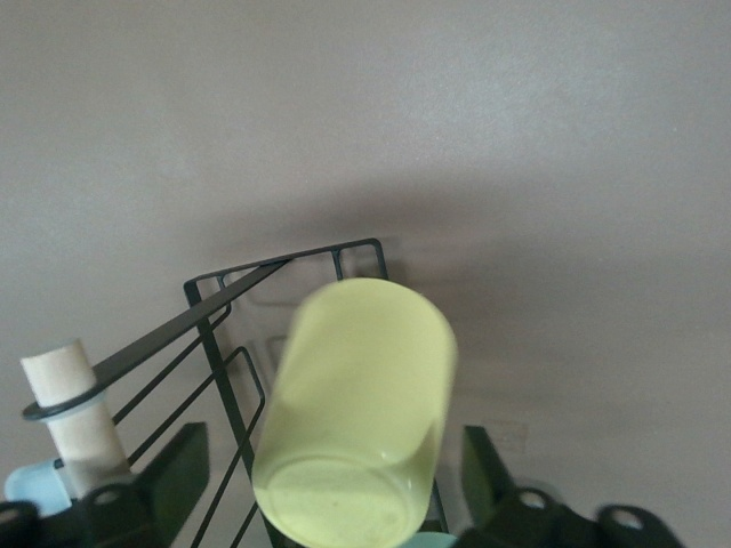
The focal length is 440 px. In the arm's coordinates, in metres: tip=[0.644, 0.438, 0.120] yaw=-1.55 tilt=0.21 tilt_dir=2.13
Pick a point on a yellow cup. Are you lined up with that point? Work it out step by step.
Yellow cup: pixel (353, 399)
Going straight down, the gripper lands at: (339, 436)
Offset right in the image ≈ 0.007 m
Offset up in the image ≈ 0.020 m
Image right, in the arm's axes = (cos(yaw), sin(yaw)) = (cos(-1.55), sin(-1.55)) = (0.021, -1.000)
Image up, in the arm's axes = (-sin(yaw), cos(yaw)) = (1.000, 0.021)
Move = offset right × image right + offset up × image up = 0.007 × (0.021, -1.000) + 0.020 × (1.000, 0.021) = (0.020, -0.007) m
New position = tip + move = (0.644, 0.438) + (0.020, -0.007) = (0.664, 0.431) m
Length of the move = √(0.020² + (-0.007)²) = 0.021 m
Lined up (within 0.02 m)? 0.021 ≥ 0.02, so no
